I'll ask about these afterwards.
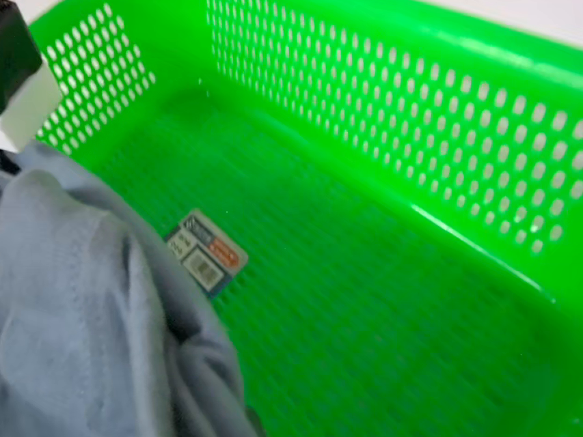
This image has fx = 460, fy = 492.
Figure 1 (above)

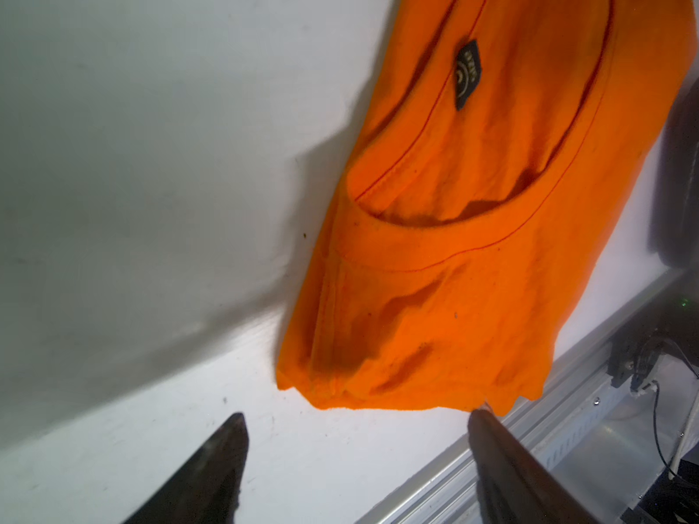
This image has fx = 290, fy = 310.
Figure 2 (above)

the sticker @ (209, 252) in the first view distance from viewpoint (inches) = 11
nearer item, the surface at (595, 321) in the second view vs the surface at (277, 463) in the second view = surface at (277, 463) in the second view
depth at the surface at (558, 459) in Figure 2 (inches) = 12
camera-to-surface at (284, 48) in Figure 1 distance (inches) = 11
